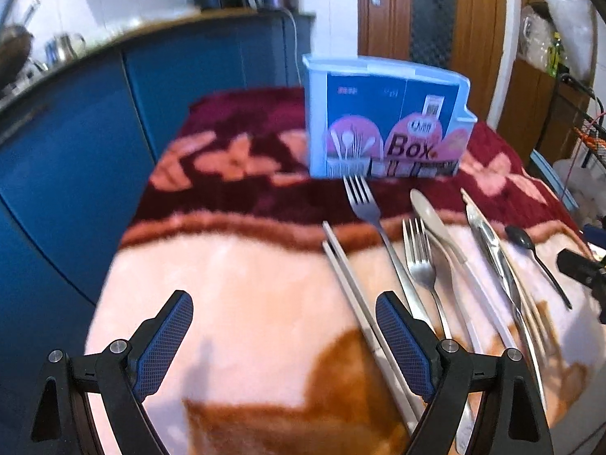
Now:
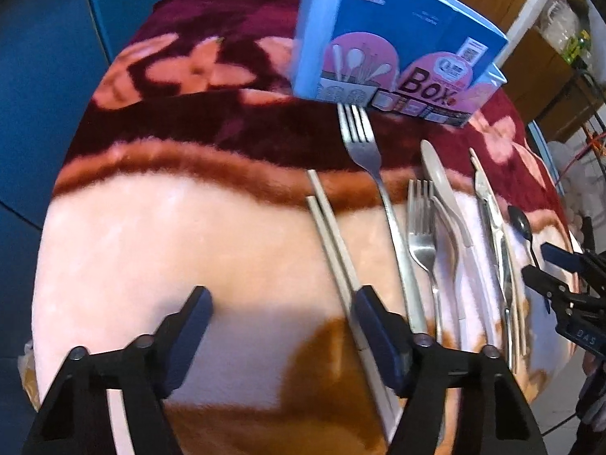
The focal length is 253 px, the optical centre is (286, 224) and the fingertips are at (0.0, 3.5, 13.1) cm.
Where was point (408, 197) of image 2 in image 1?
[403, 234]
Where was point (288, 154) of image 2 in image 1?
[307, 216]
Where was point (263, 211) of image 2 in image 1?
[290, 256]
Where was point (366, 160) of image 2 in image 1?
[368, 214]
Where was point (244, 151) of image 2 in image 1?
[274, 217]
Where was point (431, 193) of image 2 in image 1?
[422, 228]
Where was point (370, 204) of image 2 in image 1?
[373, 244]
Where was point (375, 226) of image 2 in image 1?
[378, 259]
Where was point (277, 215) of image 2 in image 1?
[300, 258]
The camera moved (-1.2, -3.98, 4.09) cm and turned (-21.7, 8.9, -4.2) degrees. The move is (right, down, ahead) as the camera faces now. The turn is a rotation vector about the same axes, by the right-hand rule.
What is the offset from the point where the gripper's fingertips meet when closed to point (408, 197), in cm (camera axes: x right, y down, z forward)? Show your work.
Same point in image 1: (403, 234)
Lens distortion: too large to triangulate
Depth ≈ 14.7 cm
Right of the camera ≈ 7.8 cm
Down from the camera ≈ -1.7 cm
From the fingertips = (right, down, depth) - fingertips = (7.8, -1.7, 14.7) - (0.0, 3.5, 13.1) = (7.8, -5.2, 1.6) cm
Between the fingers? no
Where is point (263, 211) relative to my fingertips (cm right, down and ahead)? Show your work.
Same point in image 1: (290, 256)
Lens distortion: small
Without the rotation = (290, 256) rotated by (21.7, -8.9, 4.2) degrees = (251, 157)
Parallax in y = 157 - 211 = -54 px
Pixels from centre = 157 - 224 = -67 px
Depth = (focal length * move down - pixels from centre * move ahead) / parallax = (253 * (-3.98) - (-67) * 4.09) / (-54) = (-1006.94 - (-274.03)) / (-54) = -732.91 / (-54) = 13.6 cm
Right of the camera = (x - centre x) * depth / focal length = (263 - 286) * 13.6 / 253 = -1.2 cm
Down from the camera = (y - centre y) * depth / focal length = (211 - 224) * 13.6 / 253 = -0.7 cm
From the fingertips = (right, down, depth) - fingertips = (-1.2, -0.7, 13.6) - (0.0, 3.5, 13.1) = (-1.2, -4.2, 0.5) cm
Between the fingers? no
